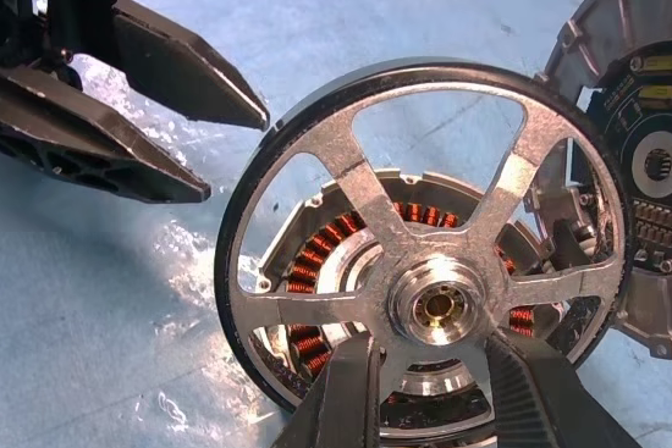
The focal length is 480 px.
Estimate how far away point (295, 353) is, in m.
0.12
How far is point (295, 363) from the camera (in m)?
0.12
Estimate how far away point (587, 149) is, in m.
0.10
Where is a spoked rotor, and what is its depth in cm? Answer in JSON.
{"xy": [423, 263], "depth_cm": 9.4}
